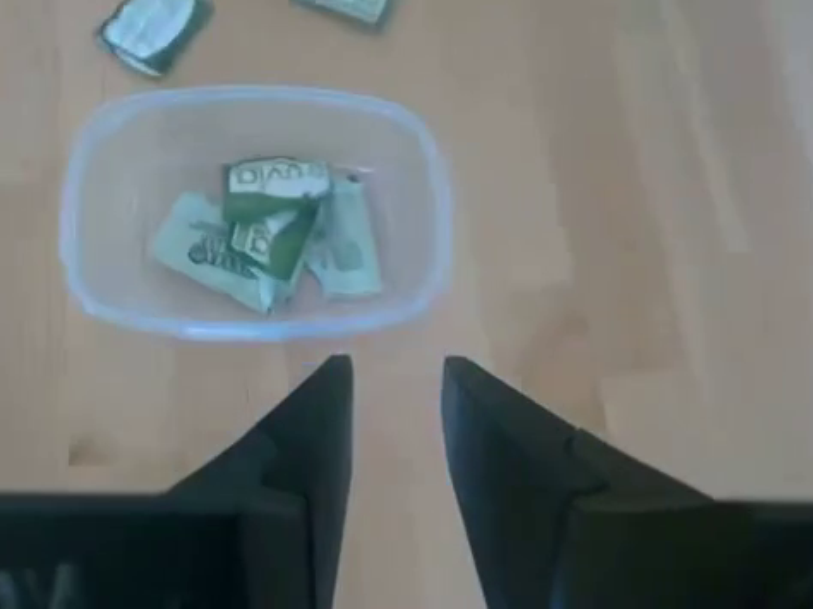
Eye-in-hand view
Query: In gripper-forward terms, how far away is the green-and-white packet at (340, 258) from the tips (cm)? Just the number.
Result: 13.7
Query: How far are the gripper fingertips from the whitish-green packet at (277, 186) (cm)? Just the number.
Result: 15.5
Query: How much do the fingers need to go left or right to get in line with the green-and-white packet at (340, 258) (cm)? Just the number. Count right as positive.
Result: -1.2
